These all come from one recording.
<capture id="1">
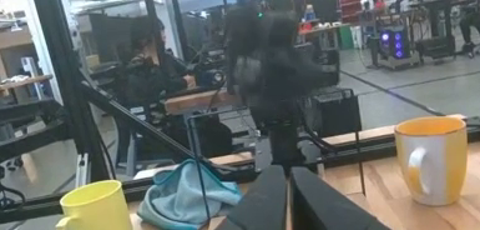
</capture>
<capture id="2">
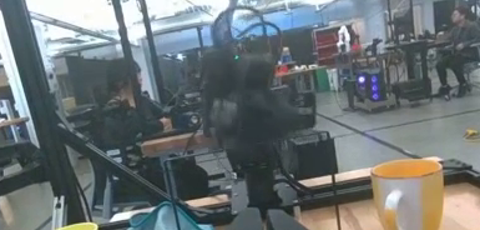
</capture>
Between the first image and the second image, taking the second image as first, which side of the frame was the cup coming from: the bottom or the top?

The bottom.

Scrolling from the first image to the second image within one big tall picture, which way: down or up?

Up.

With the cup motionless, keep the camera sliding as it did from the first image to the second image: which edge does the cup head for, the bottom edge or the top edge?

The bottom edge.

